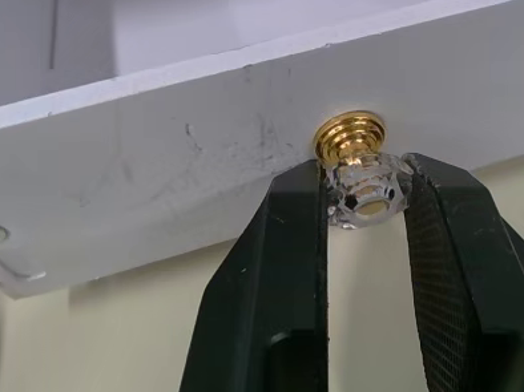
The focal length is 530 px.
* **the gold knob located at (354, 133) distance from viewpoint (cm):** 9.3
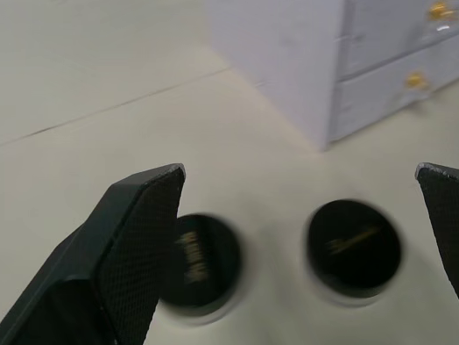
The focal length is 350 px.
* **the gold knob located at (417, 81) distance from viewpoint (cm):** 25.7
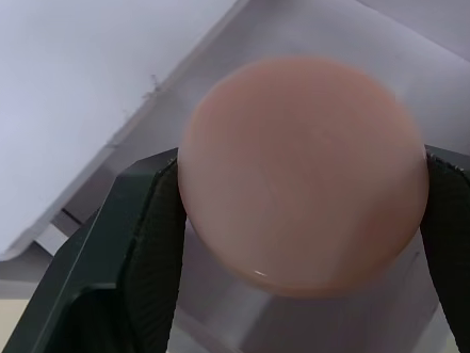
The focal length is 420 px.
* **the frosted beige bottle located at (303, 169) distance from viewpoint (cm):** 8.1
